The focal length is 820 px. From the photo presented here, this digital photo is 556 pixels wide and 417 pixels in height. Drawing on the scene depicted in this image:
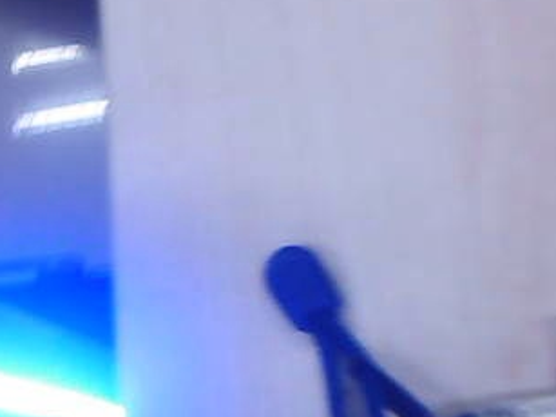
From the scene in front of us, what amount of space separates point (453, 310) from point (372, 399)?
1.13 inches

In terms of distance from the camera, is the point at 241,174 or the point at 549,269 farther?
the point at 241,174

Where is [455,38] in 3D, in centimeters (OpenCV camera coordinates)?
(4.7, -4.5, 21.6)

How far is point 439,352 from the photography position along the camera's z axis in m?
0.194

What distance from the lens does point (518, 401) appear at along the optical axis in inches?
7.36

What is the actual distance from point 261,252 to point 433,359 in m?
0.051

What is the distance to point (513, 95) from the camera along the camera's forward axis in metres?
0.208

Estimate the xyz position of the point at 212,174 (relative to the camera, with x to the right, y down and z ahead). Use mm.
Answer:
(-17, -9, 222)

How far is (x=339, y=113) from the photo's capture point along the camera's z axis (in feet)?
0.716

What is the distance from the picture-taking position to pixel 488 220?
20.1cm

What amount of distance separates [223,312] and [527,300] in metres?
0.075

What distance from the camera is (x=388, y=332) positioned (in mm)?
199

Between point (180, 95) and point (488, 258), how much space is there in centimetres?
9.6

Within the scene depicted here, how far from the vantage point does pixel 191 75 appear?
0.762ft

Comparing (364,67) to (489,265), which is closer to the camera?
(489,265)

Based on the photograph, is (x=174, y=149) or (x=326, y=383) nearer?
(x=326, y=383)

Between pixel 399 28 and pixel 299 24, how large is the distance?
0.092 ft

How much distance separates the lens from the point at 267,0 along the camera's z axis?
234 millimetres

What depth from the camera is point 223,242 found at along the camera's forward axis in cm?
21.6

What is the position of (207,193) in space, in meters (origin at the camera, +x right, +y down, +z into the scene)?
(-0.019, -0.004, 0.221)

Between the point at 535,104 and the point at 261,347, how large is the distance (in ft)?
0.302
